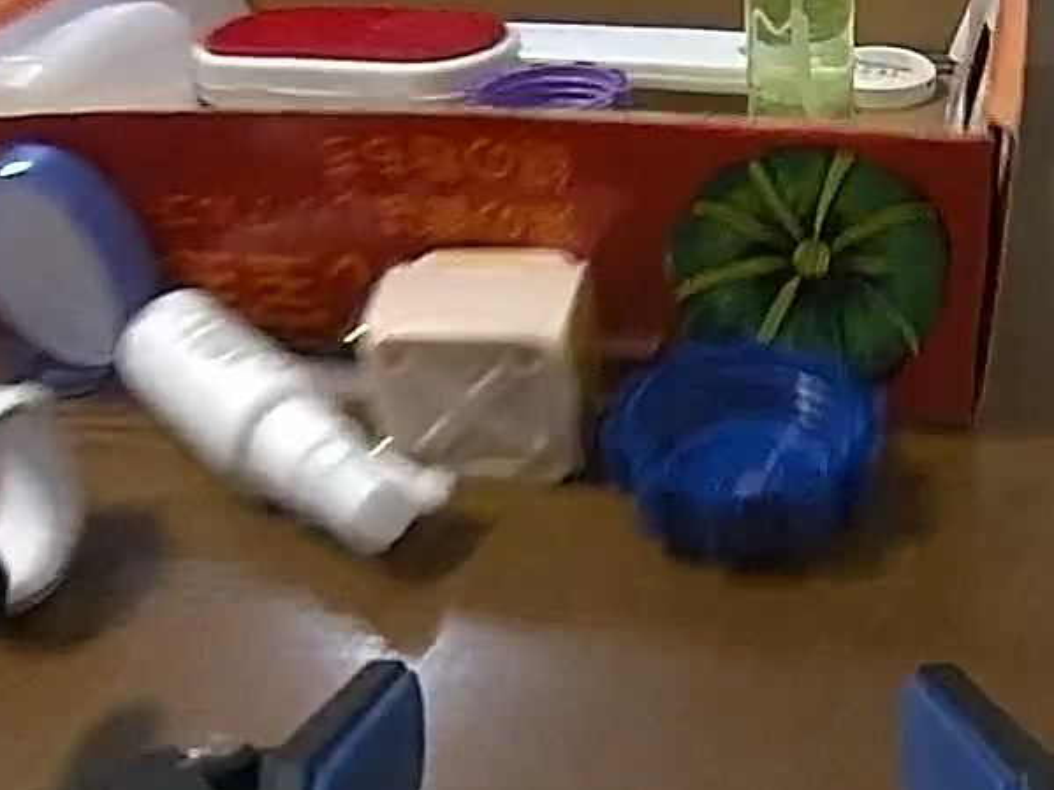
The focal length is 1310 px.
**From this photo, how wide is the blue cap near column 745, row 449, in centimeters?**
approx. 5.3 cm

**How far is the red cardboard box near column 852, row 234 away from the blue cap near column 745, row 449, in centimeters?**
approx. 4.9 cm

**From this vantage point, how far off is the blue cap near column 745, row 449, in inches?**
approx. 9.8 in

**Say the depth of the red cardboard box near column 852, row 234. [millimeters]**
approx. 259 mm

